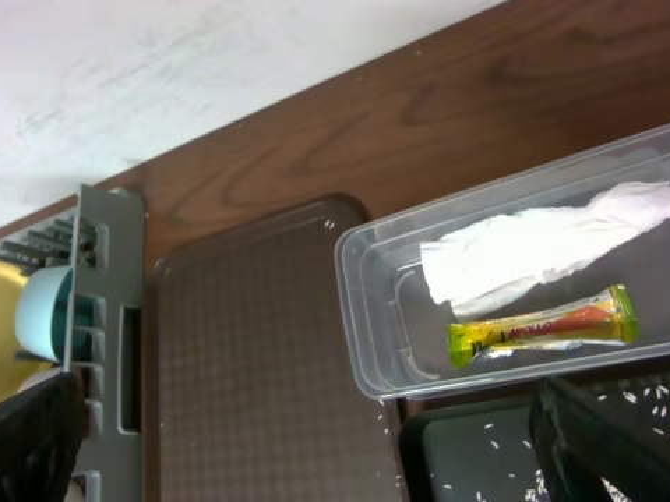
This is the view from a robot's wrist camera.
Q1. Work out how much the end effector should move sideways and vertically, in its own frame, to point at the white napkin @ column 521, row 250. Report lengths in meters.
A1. It's 0.175 meters to the right and 0.081 meters down in the gripper's frame.

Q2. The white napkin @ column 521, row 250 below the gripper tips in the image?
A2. No.

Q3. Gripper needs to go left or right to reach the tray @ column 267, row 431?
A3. The answer is left.

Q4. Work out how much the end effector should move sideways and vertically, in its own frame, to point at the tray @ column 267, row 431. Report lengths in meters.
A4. To center the tray @ column 267, row 431 on the tool axis, the gripper moves 0.037 meters to the left and 0.286 meters down.

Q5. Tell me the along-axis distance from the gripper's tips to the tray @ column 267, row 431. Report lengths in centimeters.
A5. The tray @ column 267, row 431: 26.7 centimeters.

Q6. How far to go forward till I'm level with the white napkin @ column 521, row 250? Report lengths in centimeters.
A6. Around 26.1 centimeters forward.

